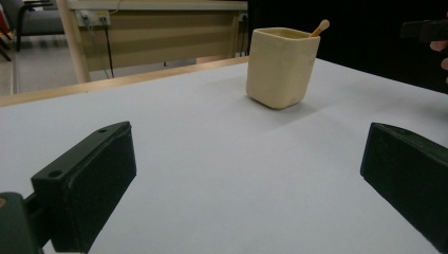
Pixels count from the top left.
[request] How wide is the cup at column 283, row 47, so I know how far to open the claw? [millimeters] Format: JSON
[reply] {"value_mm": 100}
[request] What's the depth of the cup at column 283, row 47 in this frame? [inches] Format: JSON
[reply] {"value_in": 12.5}
